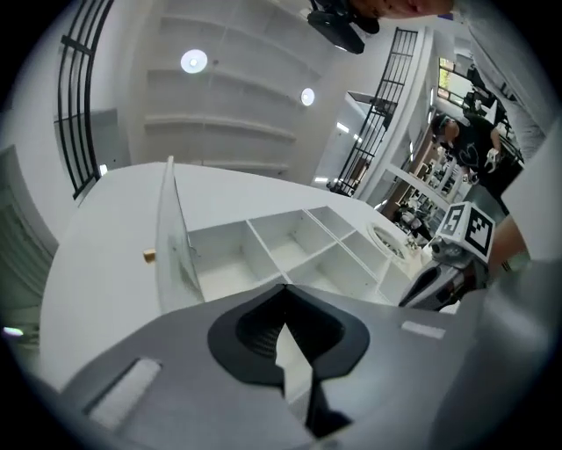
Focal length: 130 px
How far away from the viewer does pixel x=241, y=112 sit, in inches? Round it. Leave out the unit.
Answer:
121
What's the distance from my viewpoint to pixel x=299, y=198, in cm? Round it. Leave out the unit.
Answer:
155
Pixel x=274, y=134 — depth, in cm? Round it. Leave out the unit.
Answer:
405
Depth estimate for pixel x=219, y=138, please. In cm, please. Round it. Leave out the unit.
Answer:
326
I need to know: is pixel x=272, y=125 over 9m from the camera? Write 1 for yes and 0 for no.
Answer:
0
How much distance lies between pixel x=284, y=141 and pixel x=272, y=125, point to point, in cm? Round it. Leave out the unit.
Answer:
78
